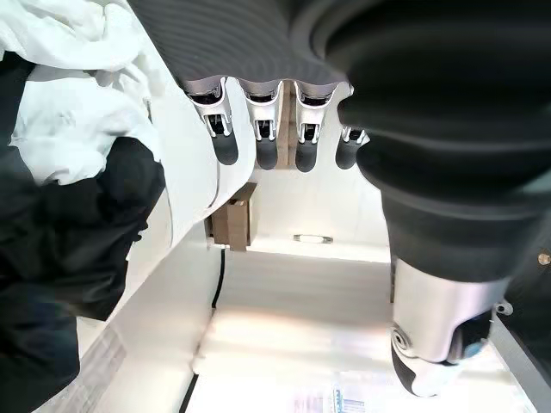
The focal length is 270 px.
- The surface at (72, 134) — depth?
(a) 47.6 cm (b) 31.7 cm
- (b) 31.7 cm
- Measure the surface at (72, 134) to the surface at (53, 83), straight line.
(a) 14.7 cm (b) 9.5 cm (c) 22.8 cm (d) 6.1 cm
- (d) 6.1 cm
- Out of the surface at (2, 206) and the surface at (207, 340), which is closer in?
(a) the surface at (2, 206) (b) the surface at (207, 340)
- (a) the surface at (2, 206)
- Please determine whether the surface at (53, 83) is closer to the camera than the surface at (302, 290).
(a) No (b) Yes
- (b) Yes
